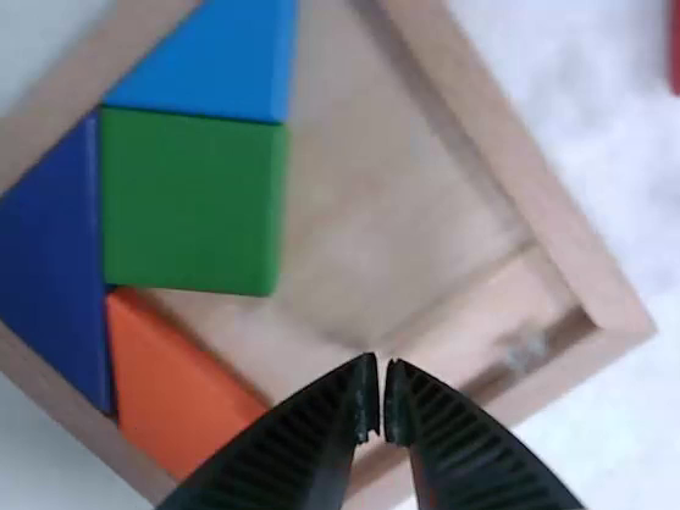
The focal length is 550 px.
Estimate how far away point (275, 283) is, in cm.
11.9
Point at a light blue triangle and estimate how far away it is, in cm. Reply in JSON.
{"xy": [221, 55], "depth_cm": 10.3}
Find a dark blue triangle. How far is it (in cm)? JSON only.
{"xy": [49, 281], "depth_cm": 11.5}
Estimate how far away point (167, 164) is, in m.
0.109
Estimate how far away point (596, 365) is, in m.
0.130
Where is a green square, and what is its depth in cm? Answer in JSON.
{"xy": [189, 201], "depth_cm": 11.1}
